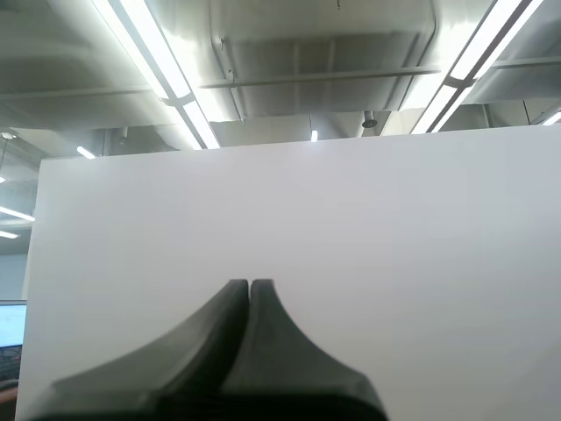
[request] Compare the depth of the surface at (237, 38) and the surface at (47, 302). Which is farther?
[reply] The surface at (237, 38) is more distant.
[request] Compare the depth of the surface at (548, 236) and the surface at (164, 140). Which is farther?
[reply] That would be the surface at (164, 140).
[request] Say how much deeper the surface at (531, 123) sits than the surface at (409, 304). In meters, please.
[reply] About 2.50 m.
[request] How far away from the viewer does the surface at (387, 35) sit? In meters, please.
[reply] Depth: 1.97 m.
